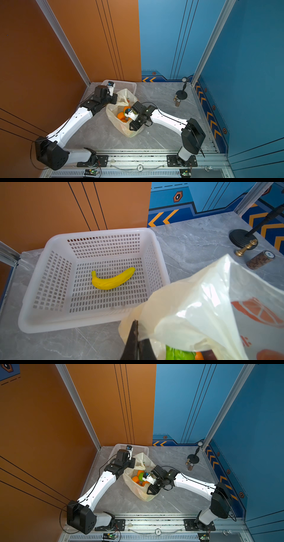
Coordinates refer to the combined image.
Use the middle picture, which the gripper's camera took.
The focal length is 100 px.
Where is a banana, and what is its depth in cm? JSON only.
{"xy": [112, 280], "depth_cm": 33.0}
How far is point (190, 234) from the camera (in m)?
0.499
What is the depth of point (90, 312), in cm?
31.7
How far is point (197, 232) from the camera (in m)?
0.506
